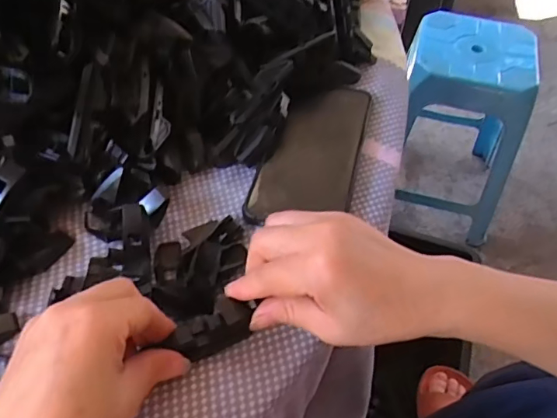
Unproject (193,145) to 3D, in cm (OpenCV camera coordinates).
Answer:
(-6.6, -5.0, 38.5)

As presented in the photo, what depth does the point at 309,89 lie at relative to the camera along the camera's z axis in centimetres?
41.8

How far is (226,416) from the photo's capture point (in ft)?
0.943

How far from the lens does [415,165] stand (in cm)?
123.5

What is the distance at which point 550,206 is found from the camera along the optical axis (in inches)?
43.75

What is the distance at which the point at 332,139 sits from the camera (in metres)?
0.394

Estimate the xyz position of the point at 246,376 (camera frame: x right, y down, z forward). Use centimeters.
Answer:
(-2.0, 10.3, 30.2)

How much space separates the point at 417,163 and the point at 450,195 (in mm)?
111

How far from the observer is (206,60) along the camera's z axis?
0.382 m

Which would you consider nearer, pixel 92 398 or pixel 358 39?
pixel 92 398

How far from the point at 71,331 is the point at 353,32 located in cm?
35.5

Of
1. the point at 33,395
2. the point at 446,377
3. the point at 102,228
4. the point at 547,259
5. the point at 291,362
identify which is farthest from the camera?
the point at 547,259

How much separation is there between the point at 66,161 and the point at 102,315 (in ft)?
0.514

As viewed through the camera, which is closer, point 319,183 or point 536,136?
point 319,183

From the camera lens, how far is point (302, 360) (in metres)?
0.312

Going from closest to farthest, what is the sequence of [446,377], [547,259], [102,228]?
[102,228]
[446,377]
[547,259]

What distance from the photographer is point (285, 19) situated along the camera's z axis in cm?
41.6

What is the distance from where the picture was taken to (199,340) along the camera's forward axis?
0.305m

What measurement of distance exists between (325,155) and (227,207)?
0.086 metres

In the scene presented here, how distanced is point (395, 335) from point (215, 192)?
0.179 m

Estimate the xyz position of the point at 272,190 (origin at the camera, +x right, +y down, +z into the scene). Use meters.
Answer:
(-0.005, -0.014, 0.368)

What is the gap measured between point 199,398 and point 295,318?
74 mm

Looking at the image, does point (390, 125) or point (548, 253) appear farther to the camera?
point (548, 253)
